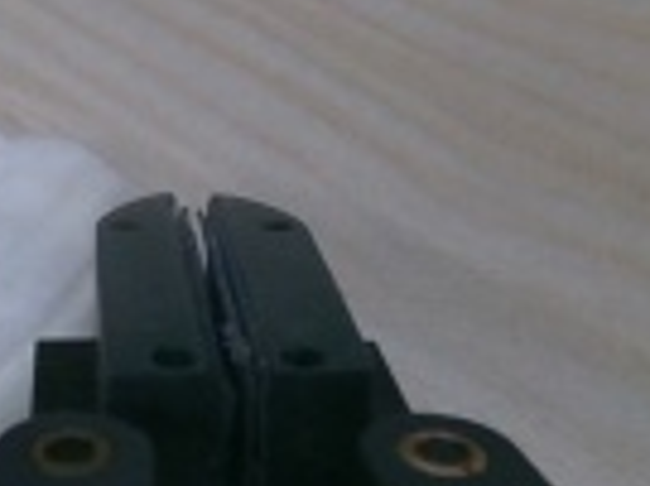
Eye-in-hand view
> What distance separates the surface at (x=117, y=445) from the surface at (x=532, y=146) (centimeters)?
6.9
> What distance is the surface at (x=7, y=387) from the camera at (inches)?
4.1
